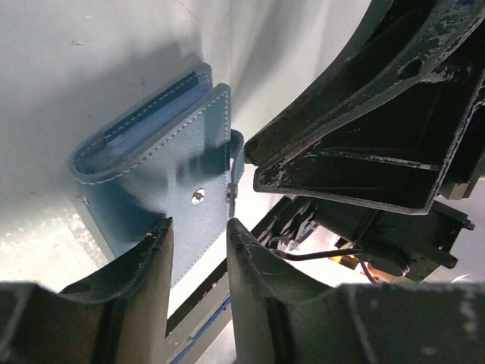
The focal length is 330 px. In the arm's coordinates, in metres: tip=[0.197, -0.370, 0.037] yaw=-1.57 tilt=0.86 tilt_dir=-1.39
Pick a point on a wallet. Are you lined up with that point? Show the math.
Wallet: pixel (158, 167)
Spot straight below the gripper: (178, 211)
Gap right in the image ≈ -0.010 m
Gap up in the image ≈ 0.033 m
Image right, in the arm's axes = (cos(yaw), sin(yaw)) = (cos(-1.57), sin(-1.57)) = (0.001, -1.000)
Image up, in the arm's axes = (-sin(yaw), cos(yaw)) = (1.000, 0.001)
Move = gap right × image right + gap up × image up = -0.010 × (0.001, -1.000) + 0.033 × (1.000, 0.001) = (0.033, 0.010) m
Goal = tip + move = (0.197, -0.370) + (0.033, 0.010) = (0.230, -0.360) m
Distance to move = √(0.033² + 0.010²) = 0.034 m
Lined up (within 0.02 m)? 0.034 ≥ 0.02, so no
